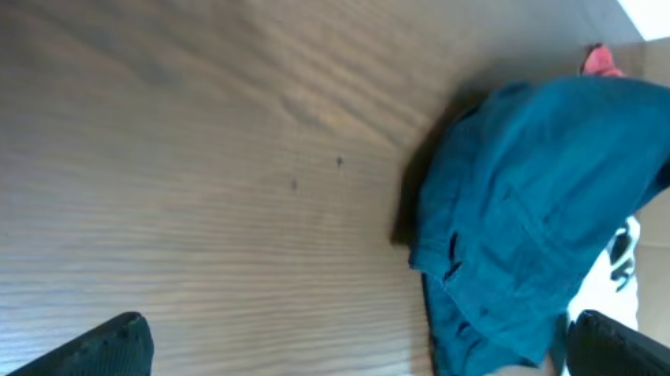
the navy cloth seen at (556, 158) sideways correction: Right 6.3 inches
the navy cloth along-axis offset from the gripper tips: 10.4 inches
